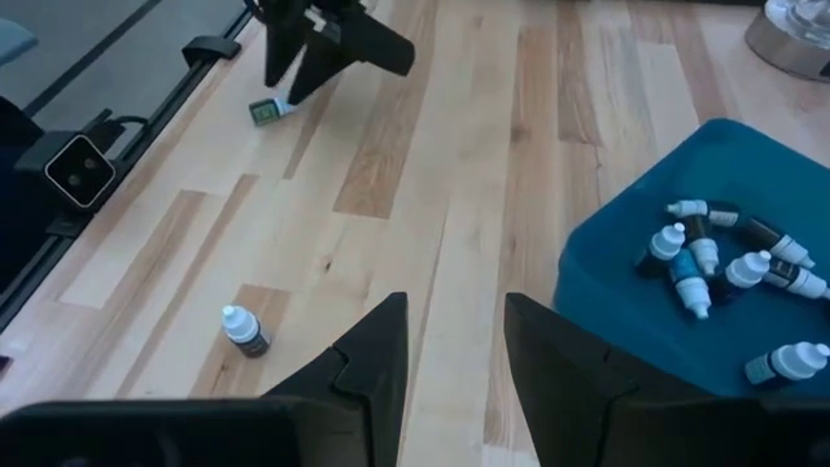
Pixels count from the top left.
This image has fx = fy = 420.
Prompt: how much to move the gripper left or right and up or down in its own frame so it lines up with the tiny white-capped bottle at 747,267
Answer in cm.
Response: The gripper should go 19.2 cm to the right and 5.2 cm down.

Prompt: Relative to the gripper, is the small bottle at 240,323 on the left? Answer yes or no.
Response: yes

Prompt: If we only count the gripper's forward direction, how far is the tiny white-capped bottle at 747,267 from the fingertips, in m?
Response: 0.137 m.

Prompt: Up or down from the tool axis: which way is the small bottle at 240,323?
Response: In the gripper's frame, pointing straight at the small bottle at 240,323 requires the gripper to move down.

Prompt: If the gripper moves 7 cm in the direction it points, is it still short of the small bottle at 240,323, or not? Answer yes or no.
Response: yes

